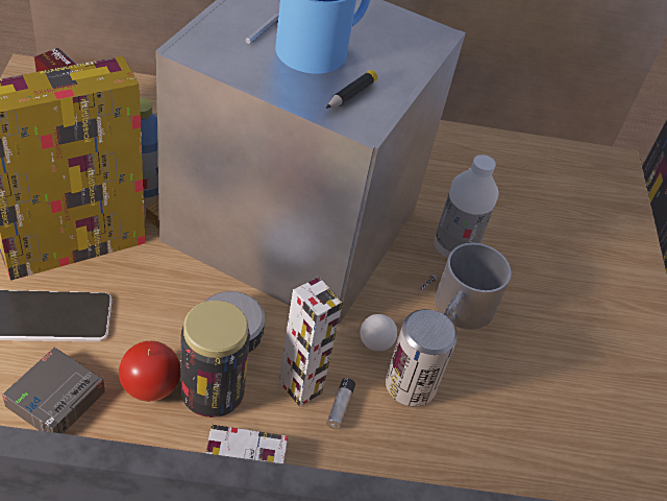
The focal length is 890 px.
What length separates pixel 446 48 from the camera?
1083 millimetres

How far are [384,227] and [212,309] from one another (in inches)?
11.27

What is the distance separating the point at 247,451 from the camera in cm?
101.1

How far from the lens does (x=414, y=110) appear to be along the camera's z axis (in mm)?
1030

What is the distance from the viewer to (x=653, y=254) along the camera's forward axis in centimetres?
135.2

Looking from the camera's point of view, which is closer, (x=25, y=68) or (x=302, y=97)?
(x=302, y=97)

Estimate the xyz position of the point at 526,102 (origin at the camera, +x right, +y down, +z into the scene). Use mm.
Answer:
(352, -268, 1618)

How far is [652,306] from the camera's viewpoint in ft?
4.201

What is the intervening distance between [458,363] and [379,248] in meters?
0.188

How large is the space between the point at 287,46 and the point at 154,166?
0.337 meters

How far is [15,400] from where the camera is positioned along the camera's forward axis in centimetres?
101.5

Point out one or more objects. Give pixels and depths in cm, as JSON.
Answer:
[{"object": "ball", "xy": [378, 332], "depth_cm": 112.9}, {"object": "bottle", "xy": [467, 207], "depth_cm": 120.9}, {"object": "box", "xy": [54, 392], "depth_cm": 102.8}, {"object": "jar", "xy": [214, 358], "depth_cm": 97.5}]

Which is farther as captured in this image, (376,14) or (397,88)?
(376,14)

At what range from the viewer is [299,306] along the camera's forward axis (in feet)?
3.212

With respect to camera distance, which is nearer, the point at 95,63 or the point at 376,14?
the point at 95,63

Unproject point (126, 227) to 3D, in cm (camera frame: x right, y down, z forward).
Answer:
(-27.7, -3.1, 119.0)

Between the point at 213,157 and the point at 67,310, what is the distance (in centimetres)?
27.7

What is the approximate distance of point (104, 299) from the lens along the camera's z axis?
115.0 centimetres
